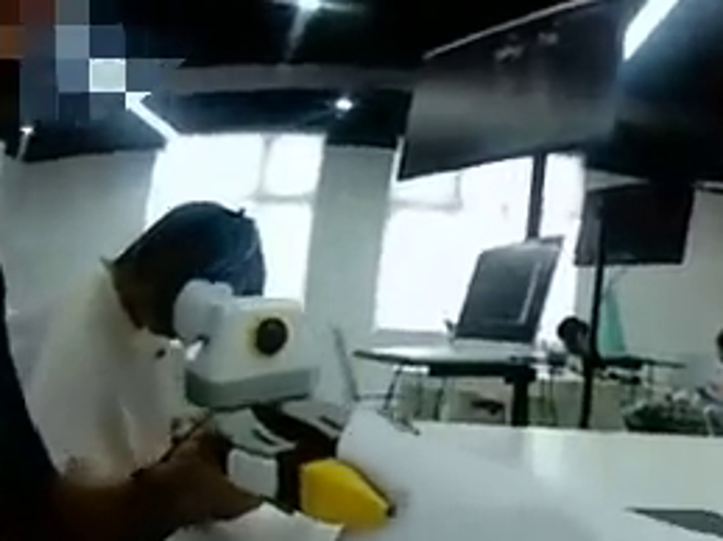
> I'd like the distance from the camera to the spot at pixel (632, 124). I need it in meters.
approx. 4.18m
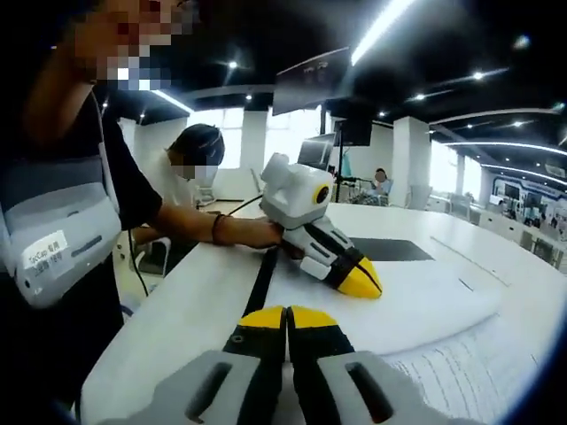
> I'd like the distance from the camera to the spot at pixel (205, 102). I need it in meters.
approx. 3.79m
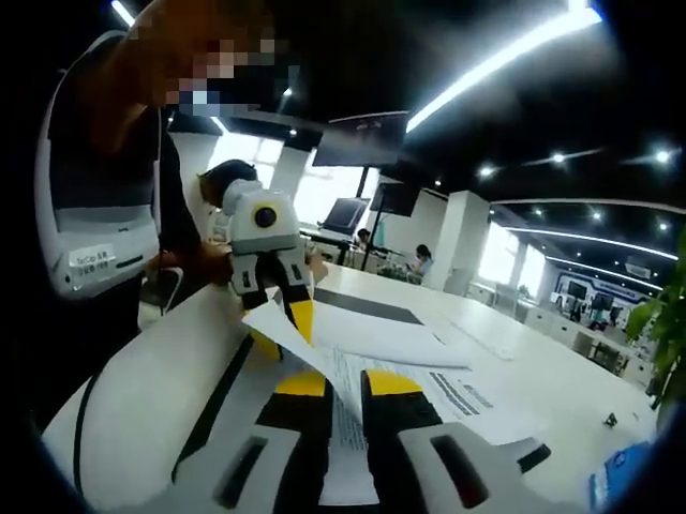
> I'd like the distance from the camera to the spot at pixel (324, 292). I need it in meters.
approx. 0.53m
